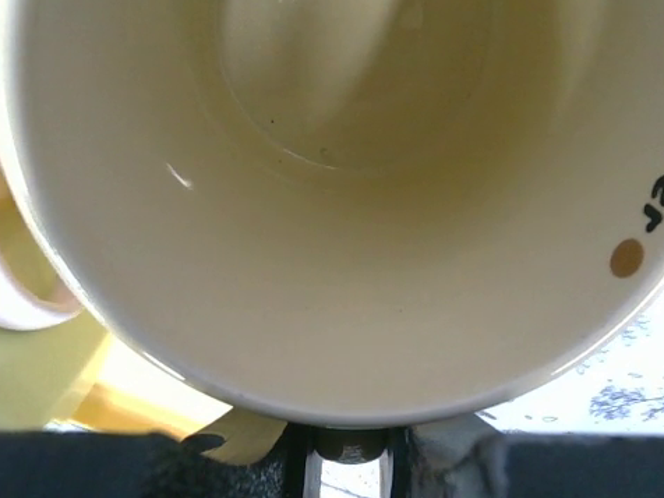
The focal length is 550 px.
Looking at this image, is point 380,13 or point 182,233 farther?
point 380,13

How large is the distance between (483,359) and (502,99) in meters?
0.074

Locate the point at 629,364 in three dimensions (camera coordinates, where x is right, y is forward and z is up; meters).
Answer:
(0.119, 0.210, -0.046)

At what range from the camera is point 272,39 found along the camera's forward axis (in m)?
0.146

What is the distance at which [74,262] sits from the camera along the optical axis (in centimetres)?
7.8

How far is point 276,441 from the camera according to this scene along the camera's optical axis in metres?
0.075

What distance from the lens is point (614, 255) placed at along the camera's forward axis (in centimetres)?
8.2

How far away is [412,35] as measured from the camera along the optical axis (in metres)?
0.147

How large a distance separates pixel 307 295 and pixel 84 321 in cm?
9.2

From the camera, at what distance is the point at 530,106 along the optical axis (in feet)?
0.389

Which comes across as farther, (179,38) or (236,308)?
(179,38)

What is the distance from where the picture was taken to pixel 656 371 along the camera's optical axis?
210 mm

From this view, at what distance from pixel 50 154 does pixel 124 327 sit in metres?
0.026

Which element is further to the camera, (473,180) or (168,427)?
(168,427)

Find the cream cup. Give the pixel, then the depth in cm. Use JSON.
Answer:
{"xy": [364, 142], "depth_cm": 15.3}

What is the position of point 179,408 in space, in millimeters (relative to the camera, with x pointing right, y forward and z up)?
(-67, 238, -70)

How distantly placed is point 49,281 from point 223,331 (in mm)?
76

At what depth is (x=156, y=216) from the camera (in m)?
0.101
